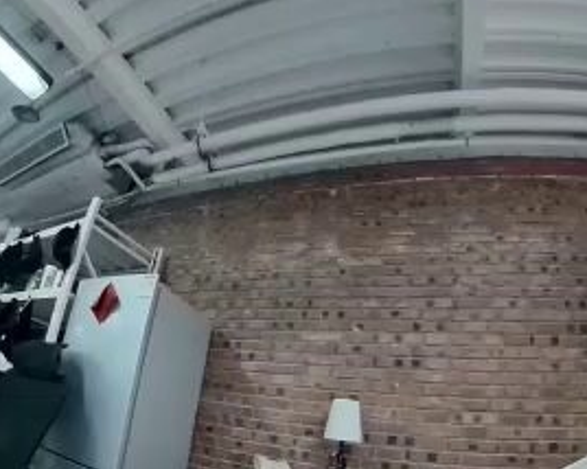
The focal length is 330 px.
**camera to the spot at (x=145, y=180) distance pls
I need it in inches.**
About 92.5 in from the camera.

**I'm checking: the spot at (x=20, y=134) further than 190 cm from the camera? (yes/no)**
yes

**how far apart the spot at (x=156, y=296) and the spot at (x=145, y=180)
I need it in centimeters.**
That's roughly 136.4 cm.

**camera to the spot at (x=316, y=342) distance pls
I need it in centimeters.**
About 156.9 cm from the camera.

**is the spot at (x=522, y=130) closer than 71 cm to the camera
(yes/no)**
no

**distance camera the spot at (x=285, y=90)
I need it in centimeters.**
Roughly 215.7 cm.

